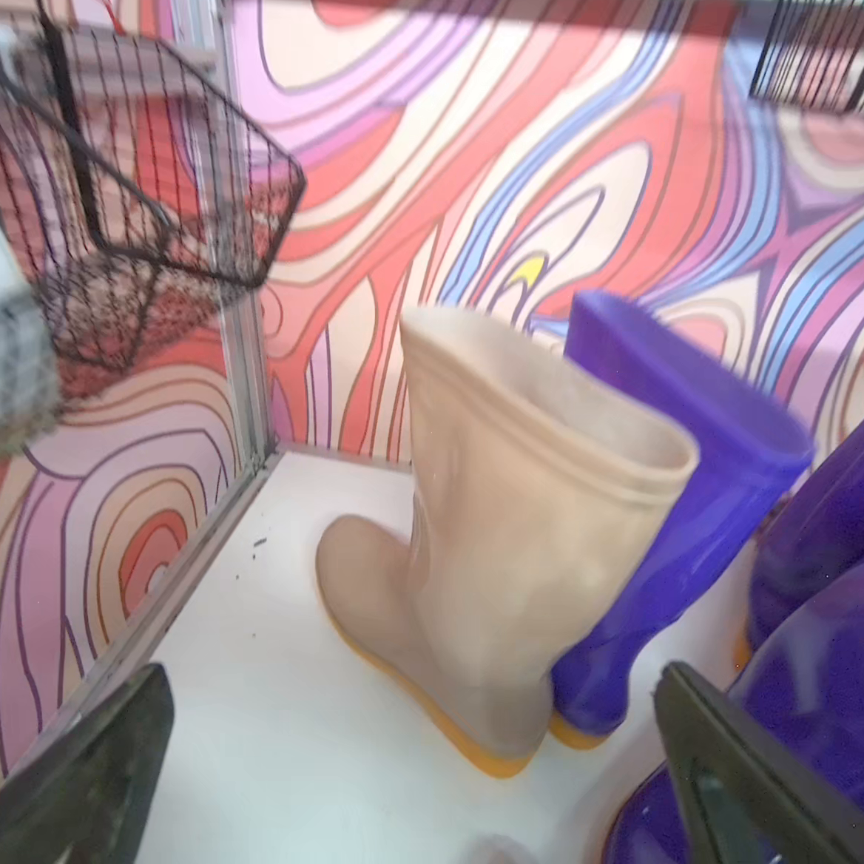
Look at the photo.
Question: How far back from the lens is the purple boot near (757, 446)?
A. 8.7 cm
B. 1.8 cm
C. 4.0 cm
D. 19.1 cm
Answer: D

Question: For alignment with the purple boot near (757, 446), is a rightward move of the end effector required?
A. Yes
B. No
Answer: A

